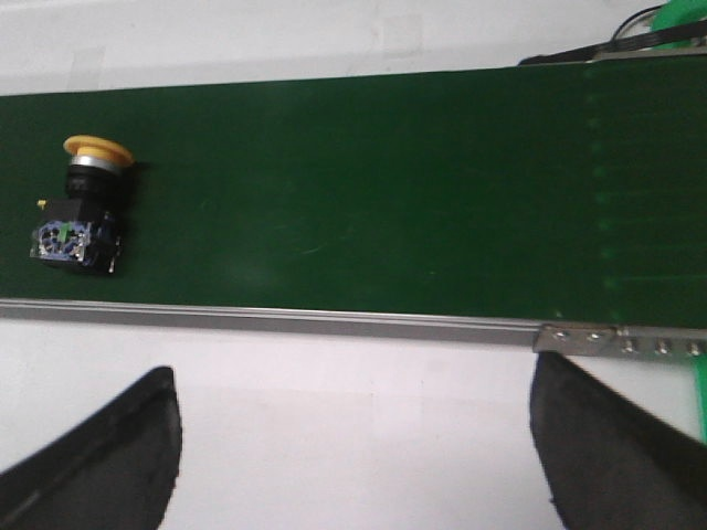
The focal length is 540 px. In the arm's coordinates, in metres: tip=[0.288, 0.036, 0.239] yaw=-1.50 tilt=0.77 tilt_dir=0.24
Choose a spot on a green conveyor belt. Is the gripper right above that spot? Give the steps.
Green conveyor belt: pixel (536, 192)
Where the gripper would land: (426, 451)
Gap right in the picture ~ 0.071 m
Gap up in the picture ~ 0.124 m
Picture right, in the arm's axes = (cos(yaw), sin(yaw)) = (cos(-1.50), sin(-1.50)) = (0.071, -0.997)
Picture up, in the arm's axes = (-sin(yaw), cos(yaw)) = (0.997, 0.071)
Move = gap right * picture right + gap up * picture up = 0.071 * (0.071, -0.997) + 0.124 * (0.997, 0.071) = (0.129, -0.062) m
Target = tip + move = (0.288, 0.036) + (0.129, -0.062) = (0.417, -0.026) m
Distance to move = sqrt(0.129**2 + (-0.062)**2) = 0.143 m
Lined up (within 0.02 m)? 0.143 >= 0.02, so no
